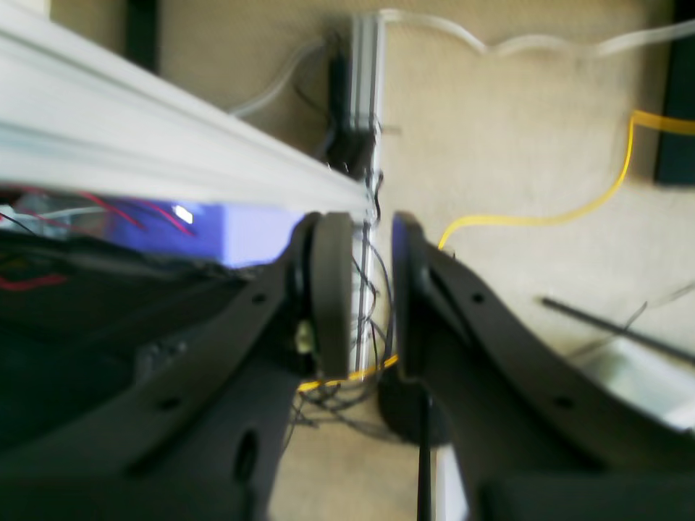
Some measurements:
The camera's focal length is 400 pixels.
What's the depth to pixel x=657, y=291, in cm?
=> Pixel x=657, y=291 sits about 80 cm away.
What's the depth to pixel x=625, y=180, in cm?
=> Pixel x=625, y=180 sits about 80 cm away.
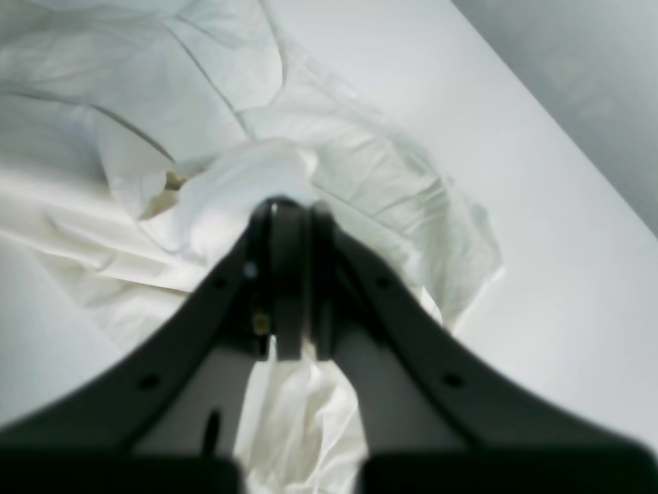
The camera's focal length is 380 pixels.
What's the depth to pixel x=595, y=290, in cm?
=> Pixel x=595, y=290 sits about 42 cm away.
What's the depth to pixel x=130, y=25, in cm?
=> Pixel x=130, y=25 sits about 34 cm away.
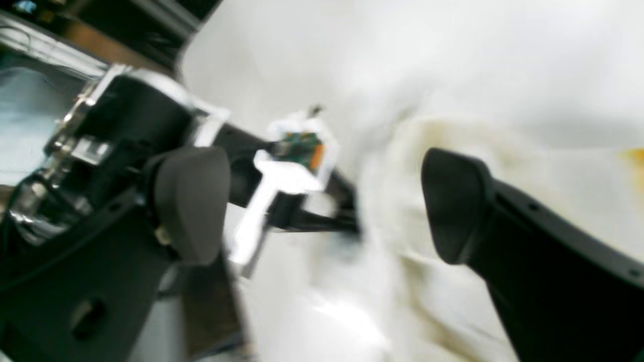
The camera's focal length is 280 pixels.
What's the depth to pixel x=542, y=34, in cm?
=> Pixel x=542, y=34 sits about 23 cm away.
What's the depth to pixel x=426, y=339, in cm?
=> Pixel x=426, y=339 sits about 23 cm away.
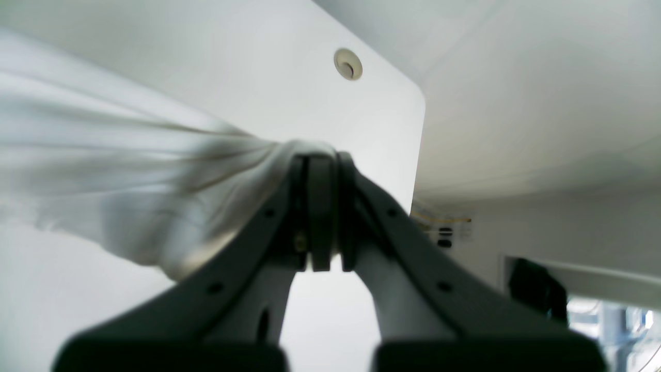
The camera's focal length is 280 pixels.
What's the depth to pixel x=12, y=223, in cm?
=> Pixel x=12, y=223 sits about 26 cm away.
What's the depth to pixel x=654, y=48, in cm?
=> Pixel x=654, y=48 sits about 53 cm away.
